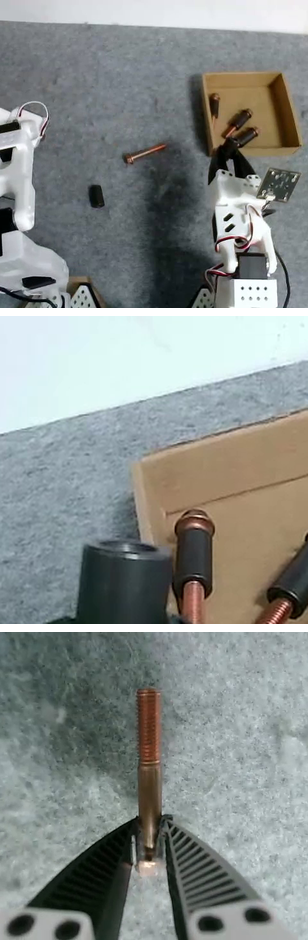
(1) Which lies at a shorter distance from the camera: the black sleeve at (120, 598) or pixel (78, 553)? Answer in JSON.
Solution: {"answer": "black sleeve at (120, 598)"}
(2) How far does the camera sit from pixel (77, 554) in inches? Answer in JSON.
Solution: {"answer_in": 12.6}
(3) Is pixel (125, 349) in excess of 8 in from the lens? Answer in JSON.
Solution: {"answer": true}
(4) Report the depth value at pixel (202, 532). Use inches. Answer in JSON.
Solution: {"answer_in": 11.3}
(5) Pixel (267, 605) is how far from the camera in inches? Answer in JSON.
Solution: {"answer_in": 10.1}
(6) What is the true 3D distance from pixel (203, 585) to the black sleeve at (120, 598) in inches? Answer in JSON.
Solution: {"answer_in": 5.9}
(7) How long would a straight line from pixel (267, 605) to pixel (77, 554) be in inches? Answer in JSON.
Solution: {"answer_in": 4.5}
(8) How far is pixel (203, 585) from where the picture was taken in inches? Answer in JSON.
Solution: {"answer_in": 10.4}
